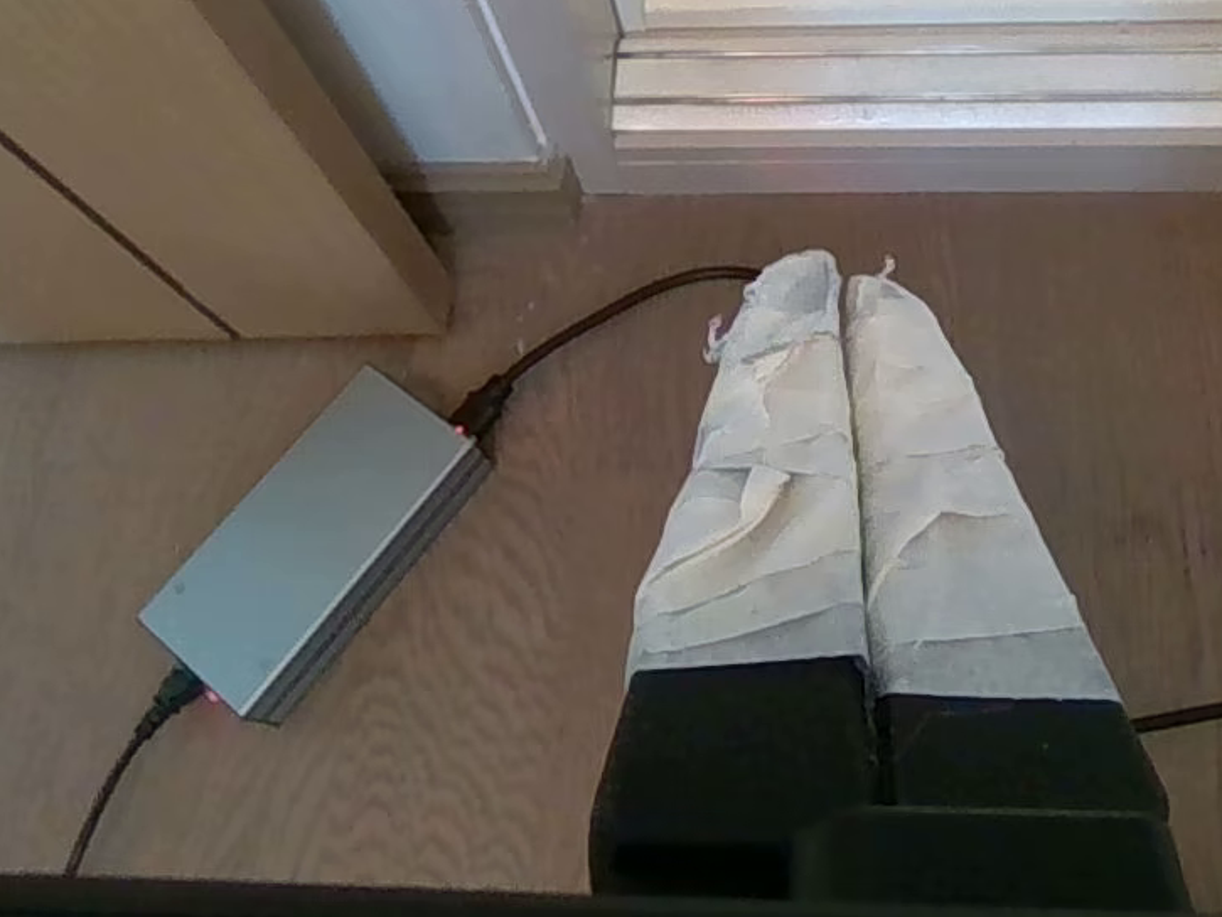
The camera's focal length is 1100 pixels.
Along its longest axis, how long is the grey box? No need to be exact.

20cm

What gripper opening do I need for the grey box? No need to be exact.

11cm

